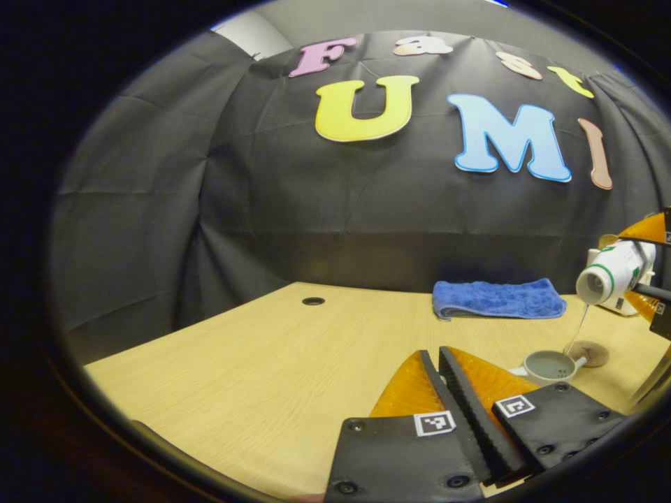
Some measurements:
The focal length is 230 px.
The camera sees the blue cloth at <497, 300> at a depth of 40.7 centimetres.
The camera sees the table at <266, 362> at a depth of 27.8 centimetres.
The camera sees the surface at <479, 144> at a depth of 47.3 centimetres.
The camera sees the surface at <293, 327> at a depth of 40.9 centimetres.
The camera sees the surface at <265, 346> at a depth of 32.7 centimetres.
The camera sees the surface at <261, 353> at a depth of 30.5 centimetres.
